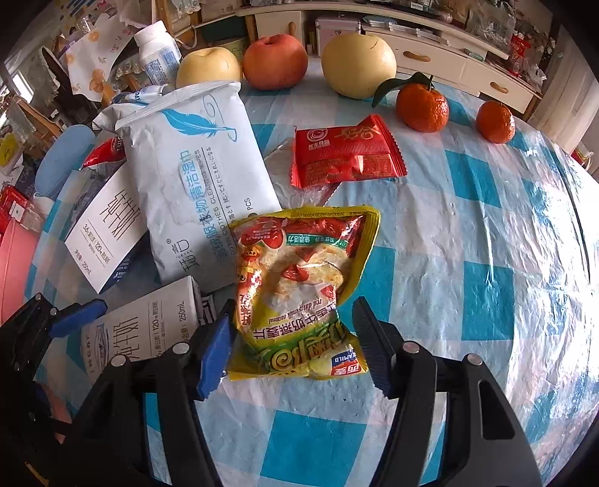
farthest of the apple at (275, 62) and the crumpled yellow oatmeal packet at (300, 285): apple
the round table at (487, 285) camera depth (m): 0.123
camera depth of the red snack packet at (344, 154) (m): 0.143
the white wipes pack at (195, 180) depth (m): 0.122
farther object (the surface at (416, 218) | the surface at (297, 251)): surface at (416, 218)
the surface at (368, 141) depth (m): 0.141
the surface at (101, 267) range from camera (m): 0.127
